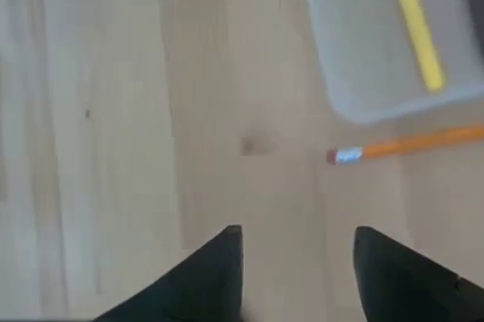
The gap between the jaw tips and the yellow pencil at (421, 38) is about 0.170 metres.
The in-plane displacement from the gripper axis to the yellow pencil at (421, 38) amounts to 0.081 metres right and 0.055 metres up.
